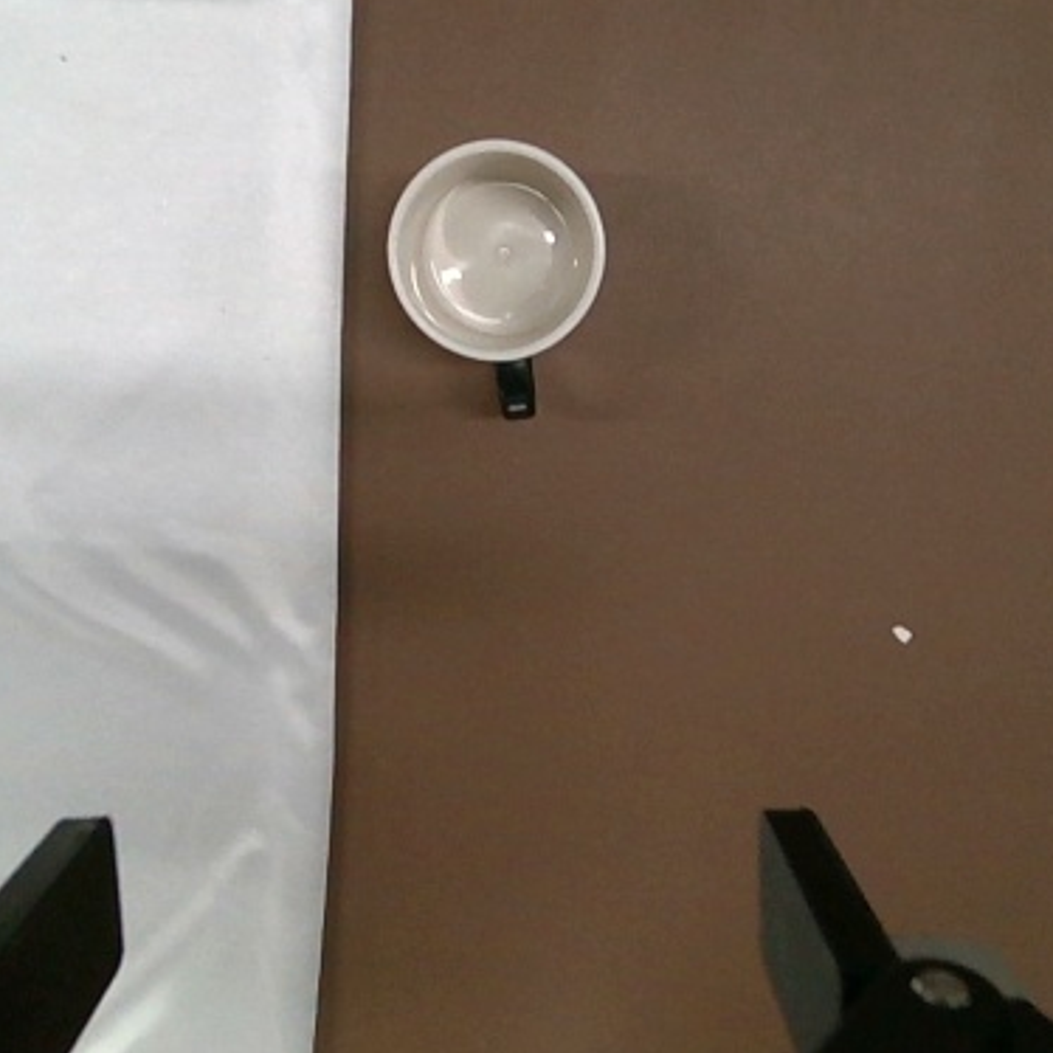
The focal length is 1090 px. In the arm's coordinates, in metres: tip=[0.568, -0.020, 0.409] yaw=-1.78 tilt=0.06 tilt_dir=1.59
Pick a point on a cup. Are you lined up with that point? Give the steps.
Cup: at (496, 243)
Going straight down, the gripper lands at: (530, 444)
Offset right in the image: about -0.016 m
Offset up in the image: about 0.104 m
Image right, in the arm's axes = (cos(yaw), sin(yaw)) = (cos(-1.78), sin(-1.78)) = (-0.208, -0.978)
Image up, in the arm's axes = (-sin(yaw), cos(yaw)) = (0.978, -0.208)
Move = offset right * image right + offset up * image up = -0.016 * (-0.208, -0.978) + 0.104 * (0.978, -0.208) = (0.105, -0.006) m
Target = tip + move = (0.568, -0.020) + (0.105, -0.006) = (0.673, -0.026) m
Distance to move = sqrt(0.105^2 + (-0.006)^2) = 0.105 m
Lined up (within 0.02 m)? 0.105 >= 0.02, so no
